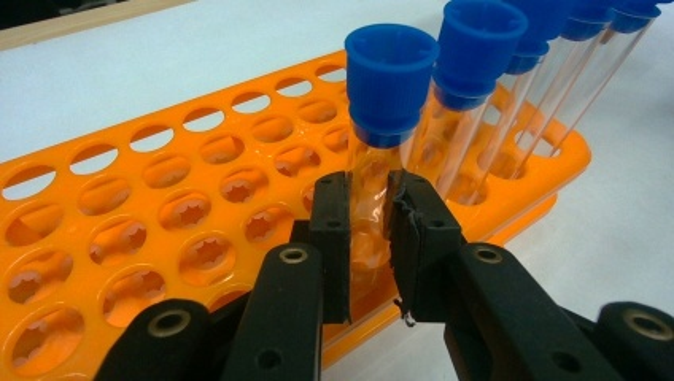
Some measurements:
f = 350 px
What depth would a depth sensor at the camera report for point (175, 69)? Around 26.5 cm
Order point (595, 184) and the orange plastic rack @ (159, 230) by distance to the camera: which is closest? The orange plastic rack @ (159, 230)
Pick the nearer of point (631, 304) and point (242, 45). Point (631, 304)
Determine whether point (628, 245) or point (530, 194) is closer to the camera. Point (530, 194)
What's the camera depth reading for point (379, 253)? Around 9.1 cm
